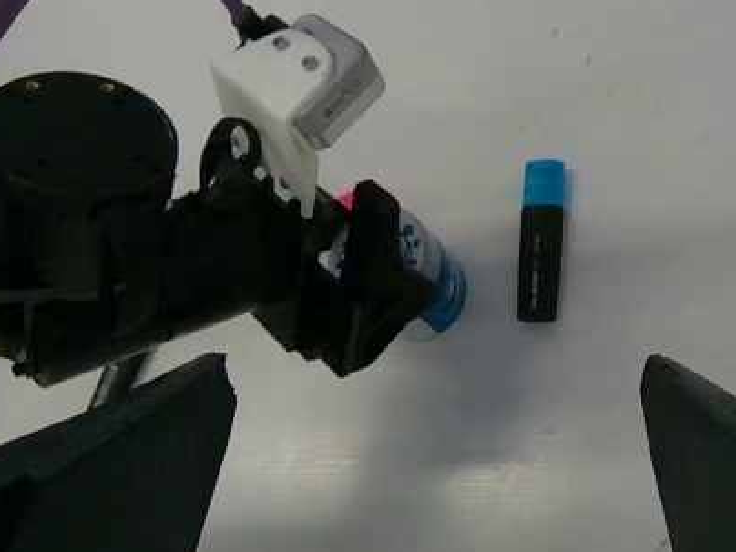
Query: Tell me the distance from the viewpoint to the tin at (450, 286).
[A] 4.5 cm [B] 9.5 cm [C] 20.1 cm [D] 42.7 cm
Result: D
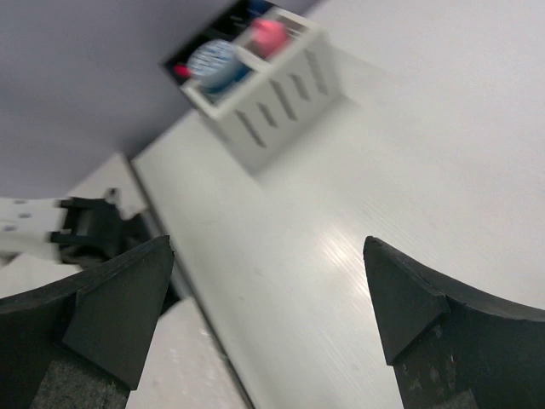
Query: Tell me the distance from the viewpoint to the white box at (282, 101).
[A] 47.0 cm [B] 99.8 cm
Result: A
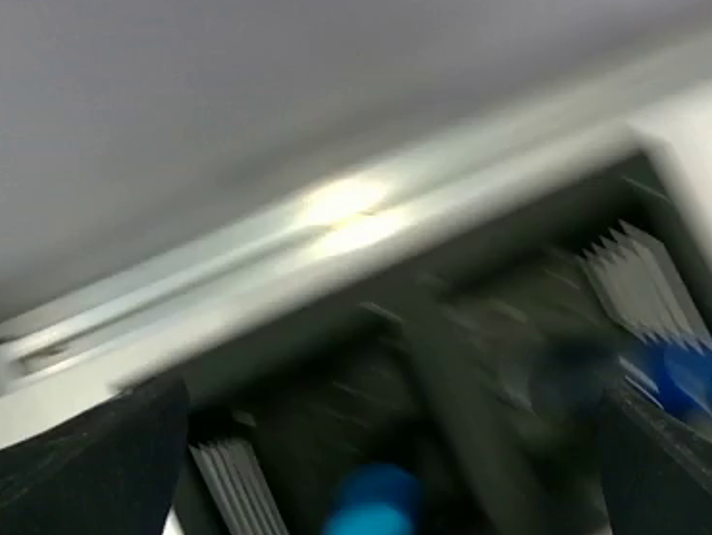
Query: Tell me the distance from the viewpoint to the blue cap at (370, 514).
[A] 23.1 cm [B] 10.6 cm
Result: A
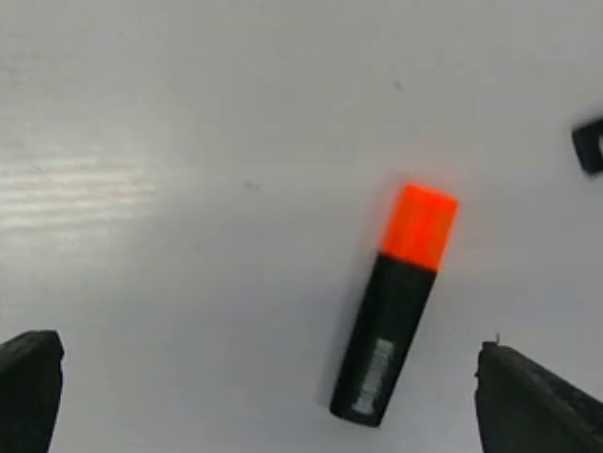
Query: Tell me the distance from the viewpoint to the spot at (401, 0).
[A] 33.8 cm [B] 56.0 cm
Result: A
